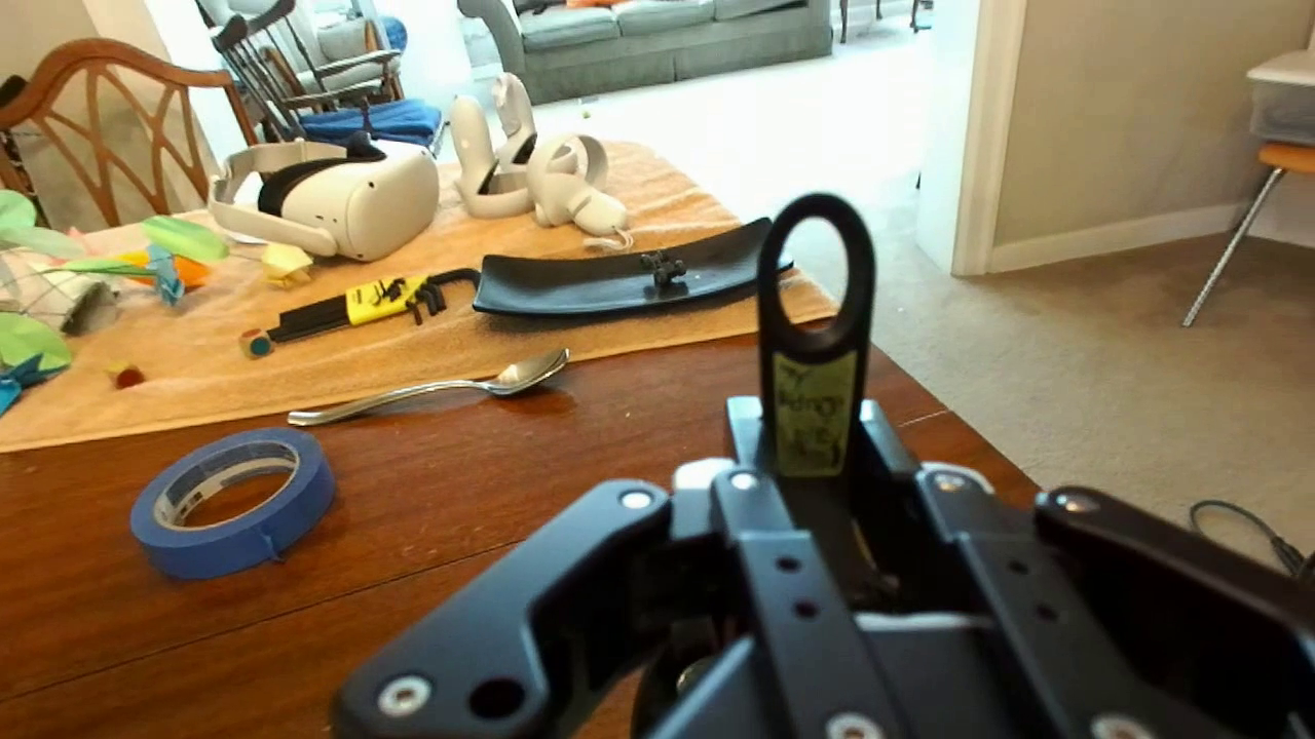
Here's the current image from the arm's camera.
[request] How far is the yellow label @ (815,386) from where the picture was taken?
[reply] 5.9 inches
[request] Measure the width of the yellow label @ (815,386) from the image.
[reply] 0.6 inches
[request] Could you estimate how far the handle @ (303,417) is from the camera?
[reply] 21.3 inches
[request] Quick check: how far is the yellow label @ (815,386) from the handle @ (303,417)?
[reply] 19.1 inches
